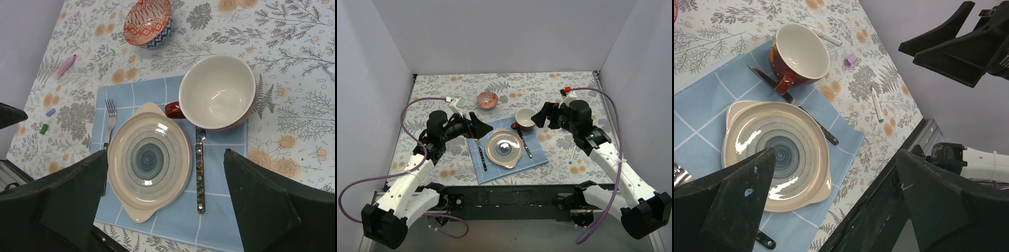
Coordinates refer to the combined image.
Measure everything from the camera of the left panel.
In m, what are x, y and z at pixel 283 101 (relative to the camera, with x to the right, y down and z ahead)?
(0.182, -0.042, 0.320)

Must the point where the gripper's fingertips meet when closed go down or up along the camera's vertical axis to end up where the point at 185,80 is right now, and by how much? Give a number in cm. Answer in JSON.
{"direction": "up", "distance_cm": 9.3}

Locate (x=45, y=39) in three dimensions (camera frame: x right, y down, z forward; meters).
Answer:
(-0.433, -0.315, 0.719)

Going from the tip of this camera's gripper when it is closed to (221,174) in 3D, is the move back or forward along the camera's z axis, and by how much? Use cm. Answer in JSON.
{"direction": "forward", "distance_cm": 19.0}

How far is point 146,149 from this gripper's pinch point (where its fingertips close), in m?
0.262

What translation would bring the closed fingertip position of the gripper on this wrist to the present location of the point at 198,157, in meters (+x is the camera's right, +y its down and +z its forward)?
(0.054, 0.031, 0.209)

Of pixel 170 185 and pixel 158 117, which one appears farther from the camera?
pixel 158 117

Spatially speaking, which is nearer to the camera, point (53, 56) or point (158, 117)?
point (158, 117)

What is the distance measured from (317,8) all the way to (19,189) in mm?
440

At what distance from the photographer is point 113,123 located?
47.2 centimetres

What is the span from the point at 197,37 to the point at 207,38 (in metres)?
0.024

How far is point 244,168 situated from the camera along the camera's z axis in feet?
0.360

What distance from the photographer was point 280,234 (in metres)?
0.075

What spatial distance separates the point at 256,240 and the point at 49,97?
0.683 metres

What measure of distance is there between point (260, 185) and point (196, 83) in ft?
0.846

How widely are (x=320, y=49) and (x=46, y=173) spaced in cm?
66.4

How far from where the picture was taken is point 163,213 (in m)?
0.367

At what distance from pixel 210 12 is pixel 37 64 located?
0.625 meters

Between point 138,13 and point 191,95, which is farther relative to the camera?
point 138,13

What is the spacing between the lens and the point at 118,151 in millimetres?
435

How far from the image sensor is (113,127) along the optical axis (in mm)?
468

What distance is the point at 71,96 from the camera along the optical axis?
22.62 inches

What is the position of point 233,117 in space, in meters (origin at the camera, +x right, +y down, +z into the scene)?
(0.109, -0.018, 0.339)

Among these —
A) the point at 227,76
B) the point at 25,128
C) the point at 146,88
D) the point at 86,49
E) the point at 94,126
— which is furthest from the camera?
the point at 25,128

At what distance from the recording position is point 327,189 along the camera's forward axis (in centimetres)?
27.3

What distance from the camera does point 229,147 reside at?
0.341 meters

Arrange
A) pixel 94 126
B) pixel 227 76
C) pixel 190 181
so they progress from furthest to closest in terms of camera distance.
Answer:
pixel 94 126 → pixel 190 181 → pixel 227 76
